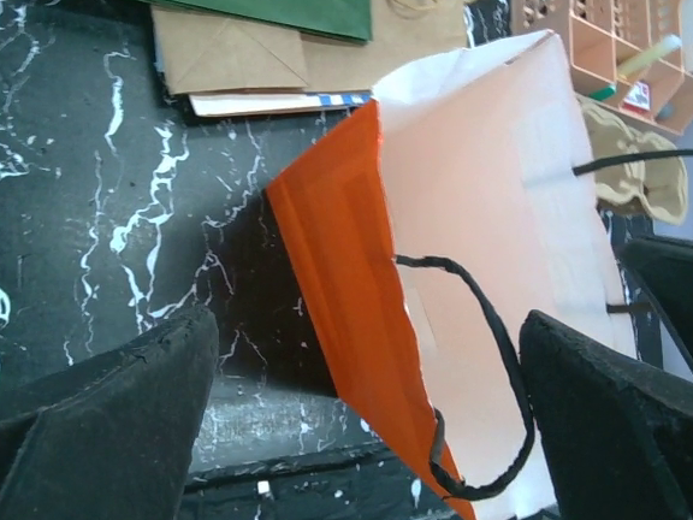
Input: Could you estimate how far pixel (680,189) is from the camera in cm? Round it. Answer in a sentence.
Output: That's 61 cm.
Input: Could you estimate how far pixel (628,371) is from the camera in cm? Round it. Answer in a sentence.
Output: That's 9 cm.
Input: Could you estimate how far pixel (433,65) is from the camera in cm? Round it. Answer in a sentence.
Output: That's 24 cm.
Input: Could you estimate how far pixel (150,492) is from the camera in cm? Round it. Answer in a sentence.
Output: That's 11 cm.
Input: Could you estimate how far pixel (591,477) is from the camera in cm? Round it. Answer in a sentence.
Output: That's 10 cm.
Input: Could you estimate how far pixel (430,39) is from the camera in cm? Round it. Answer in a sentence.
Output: That's 52 cm.
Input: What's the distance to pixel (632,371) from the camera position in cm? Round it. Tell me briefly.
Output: Approximately 9 cm.
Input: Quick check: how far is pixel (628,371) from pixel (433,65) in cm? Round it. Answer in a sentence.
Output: My estimate is 18 cm.
